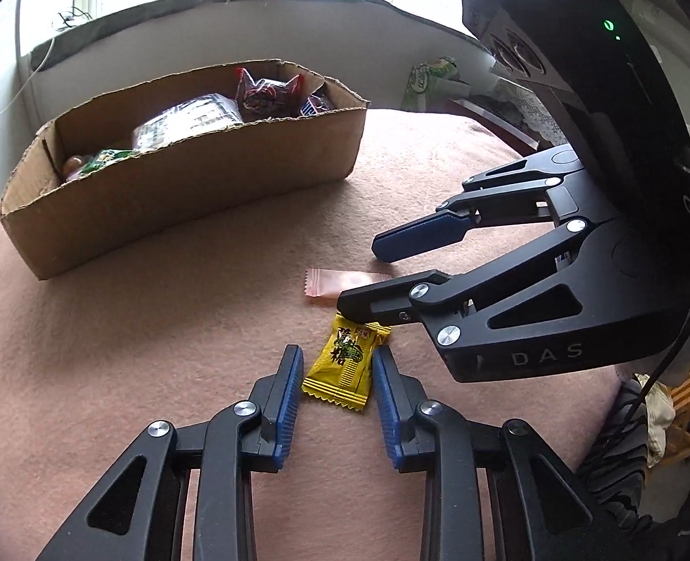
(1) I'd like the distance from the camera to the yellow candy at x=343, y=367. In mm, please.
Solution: 124 mm
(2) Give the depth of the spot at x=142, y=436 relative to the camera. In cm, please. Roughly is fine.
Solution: 6 cm
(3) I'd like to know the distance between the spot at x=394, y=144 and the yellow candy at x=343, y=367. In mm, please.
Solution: 248 mm
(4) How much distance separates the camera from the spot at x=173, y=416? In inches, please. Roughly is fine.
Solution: 4 in
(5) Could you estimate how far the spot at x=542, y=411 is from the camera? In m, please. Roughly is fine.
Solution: 0.13 m
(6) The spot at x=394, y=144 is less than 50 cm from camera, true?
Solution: yes
